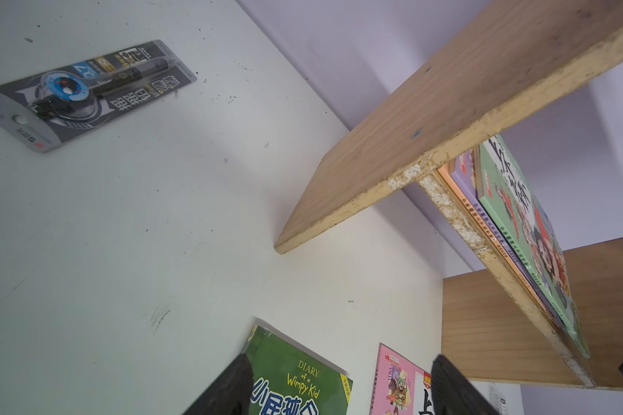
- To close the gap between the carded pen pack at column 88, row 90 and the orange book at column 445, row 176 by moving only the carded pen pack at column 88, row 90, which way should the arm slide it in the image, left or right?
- right
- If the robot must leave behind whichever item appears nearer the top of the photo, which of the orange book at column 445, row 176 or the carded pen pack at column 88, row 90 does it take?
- the orange book
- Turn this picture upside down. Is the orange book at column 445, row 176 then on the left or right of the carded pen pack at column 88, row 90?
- left
